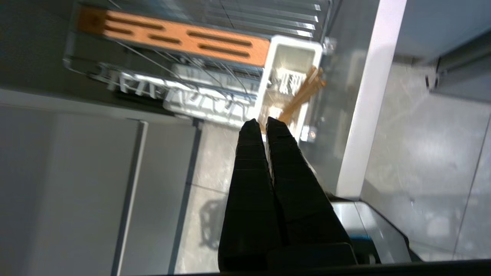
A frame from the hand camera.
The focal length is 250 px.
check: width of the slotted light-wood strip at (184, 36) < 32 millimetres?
nope
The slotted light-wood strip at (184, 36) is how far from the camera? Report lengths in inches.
15.6 inches
